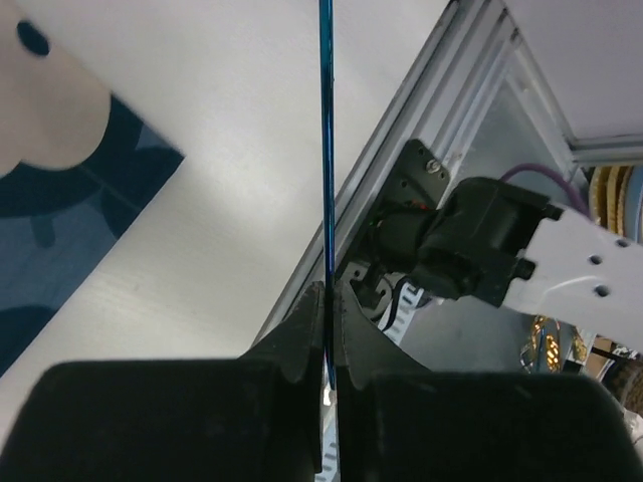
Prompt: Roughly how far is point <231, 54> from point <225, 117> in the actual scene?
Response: 46 millimeters

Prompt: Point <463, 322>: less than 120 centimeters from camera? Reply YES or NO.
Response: YES

